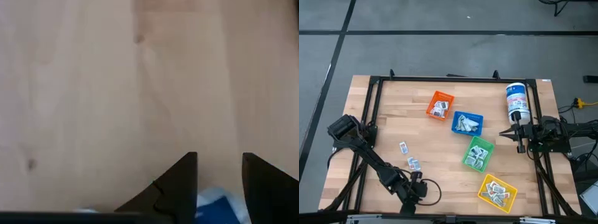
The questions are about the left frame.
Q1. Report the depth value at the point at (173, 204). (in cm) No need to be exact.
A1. I'd say 7 cm.

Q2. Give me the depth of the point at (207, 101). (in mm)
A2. Estimated at 122 mm.

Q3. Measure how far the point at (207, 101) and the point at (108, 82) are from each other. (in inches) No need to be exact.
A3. I'd say 2 in.

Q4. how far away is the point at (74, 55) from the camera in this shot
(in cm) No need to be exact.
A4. About 12 cm from the camera.

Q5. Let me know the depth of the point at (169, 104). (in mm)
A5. I'd estimate 120 mm.

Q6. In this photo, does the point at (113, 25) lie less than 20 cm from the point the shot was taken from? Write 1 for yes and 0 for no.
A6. 1

